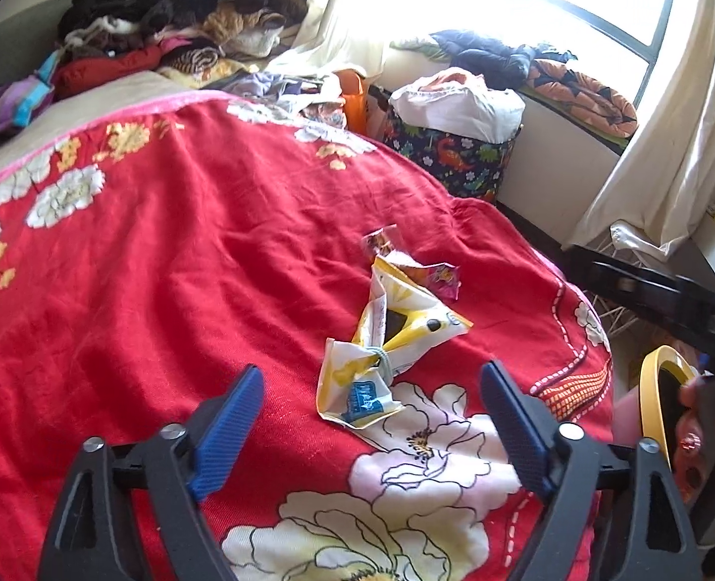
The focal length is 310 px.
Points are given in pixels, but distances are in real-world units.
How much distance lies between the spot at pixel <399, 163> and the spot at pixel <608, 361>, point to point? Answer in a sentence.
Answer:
The direct distance between the spot at pixel <399, 163> and the spot at pixel <608, 361> works out to 33.0cm.
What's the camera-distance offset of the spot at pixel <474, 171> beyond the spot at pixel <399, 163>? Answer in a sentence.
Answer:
The additional distance from the camera to the spot at pixel <474, 171>, beyond the spot at pixel <399, 163>, is 64.6cm.
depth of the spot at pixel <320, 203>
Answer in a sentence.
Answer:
The distance between the lens and the spot at pixel <320, 203> is 26.1cm.
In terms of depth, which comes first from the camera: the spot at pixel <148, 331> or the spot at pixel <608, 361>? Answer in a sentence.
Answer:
In the comparison between the spot at pixel <148, 331> and the spot at pixel <608, 361>, the closer to the camera is the spot at pixel <148, 331>.
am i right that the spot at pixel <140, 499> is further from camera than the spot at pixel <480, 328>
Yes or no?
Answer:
no
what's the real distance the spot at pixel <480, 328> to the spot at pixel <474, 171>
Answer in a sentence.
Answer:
Going straight from the spot at pixel <480, 328> to the spot at pixel <474, 171> covers 95.7cm.
